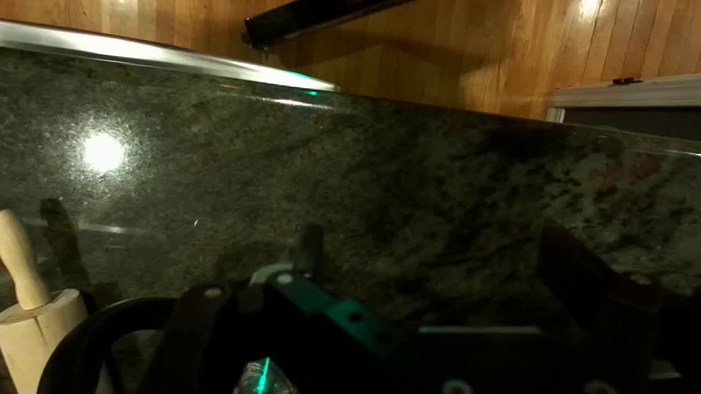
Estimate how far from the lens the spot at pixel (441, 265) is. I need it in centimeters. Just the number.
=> 40.9
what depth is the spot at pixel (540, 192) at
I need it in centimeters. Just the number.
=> 40.0
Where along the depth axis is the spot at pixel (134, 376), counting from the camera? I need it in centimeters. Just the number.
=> 41.0
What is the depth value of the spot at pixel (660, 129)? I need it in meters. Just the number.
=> 0.907
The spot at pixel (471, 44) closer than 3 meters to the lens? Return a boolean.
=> true
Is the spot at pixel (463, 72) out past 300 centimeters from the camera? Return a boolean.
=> false
